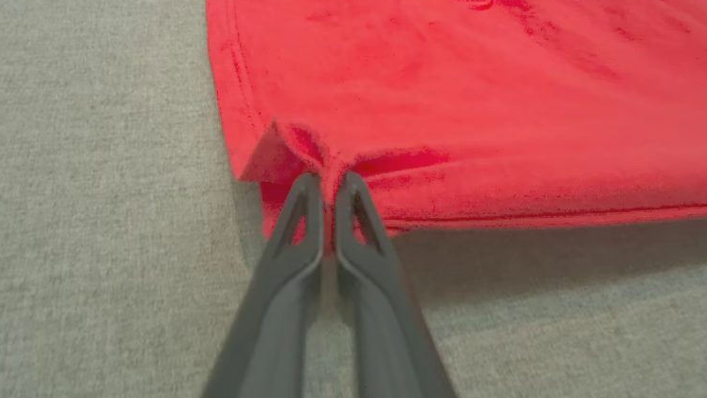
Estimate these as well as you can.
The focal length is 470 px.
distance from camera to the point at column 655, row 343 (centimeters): 16.0
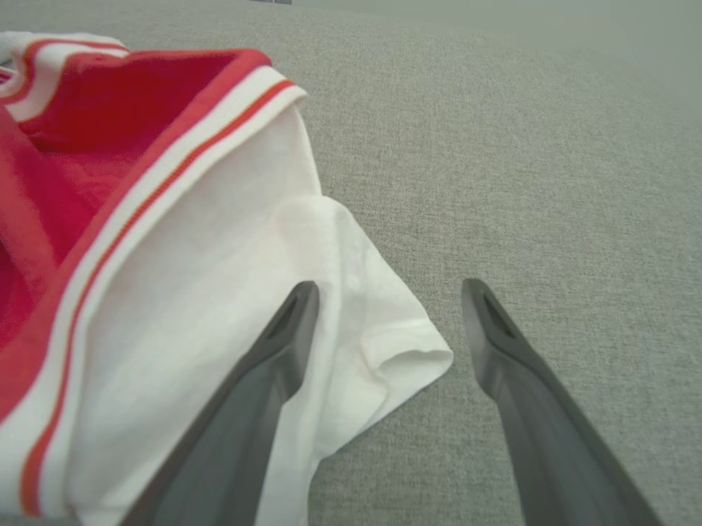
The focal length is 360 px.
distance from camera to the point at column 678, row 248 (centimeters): 16.3
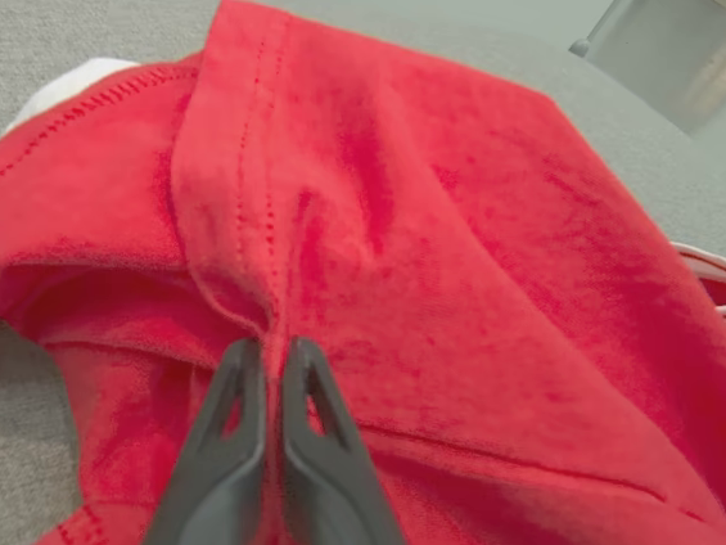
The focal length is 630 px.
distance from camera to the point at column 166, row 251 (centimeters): 11.5
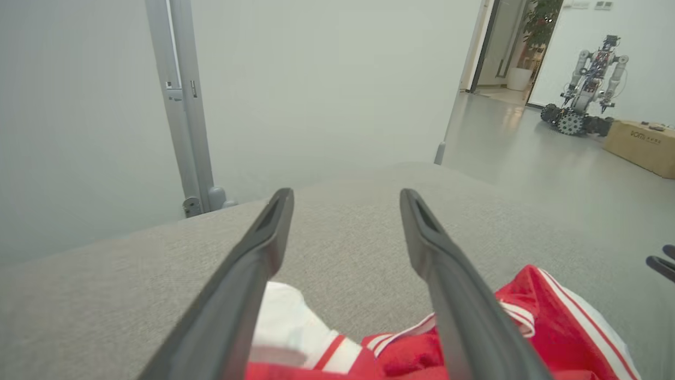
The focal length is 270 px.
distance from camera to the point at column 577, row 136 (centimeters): 234.0
